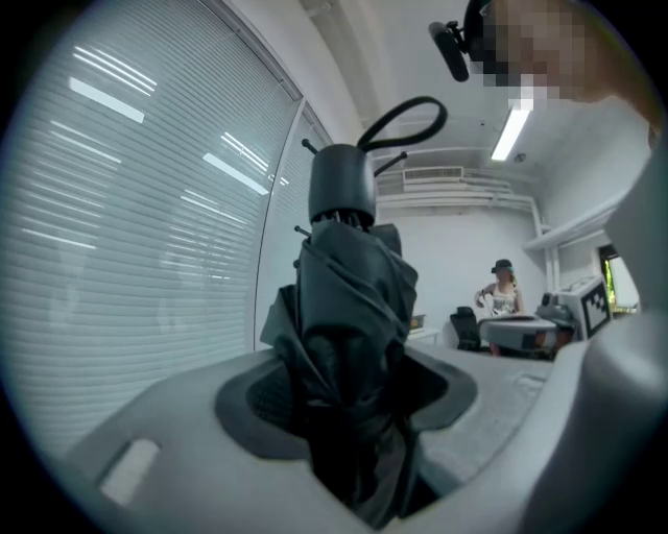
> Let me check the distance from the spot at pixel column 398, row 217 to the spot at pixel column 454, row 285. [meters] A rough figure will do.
It comes to 1.6m.
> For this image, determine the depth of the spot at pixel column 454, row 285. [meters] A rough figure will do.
2.3m or so.
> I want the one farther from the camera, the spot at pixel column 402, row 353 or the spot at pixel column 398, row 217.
I think the spot at pixel column 398, row 217.
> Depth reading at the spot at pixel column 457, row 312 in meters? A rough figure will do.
2.2m from the camera.
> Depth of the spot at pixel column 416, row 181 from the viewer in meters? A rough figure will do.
2.4m.
